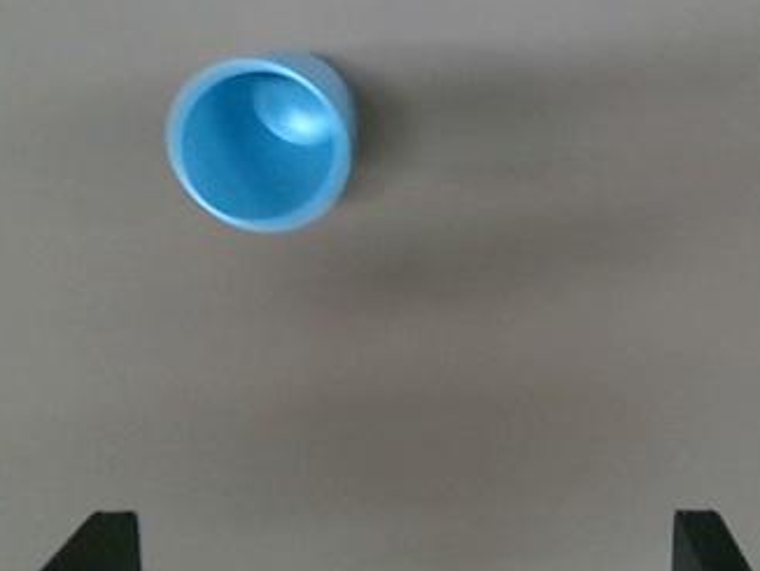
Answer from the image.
> I need the distance from the fingertips to the blue cup at 259,131. Tell me briefly.
My estimate: 14 in.
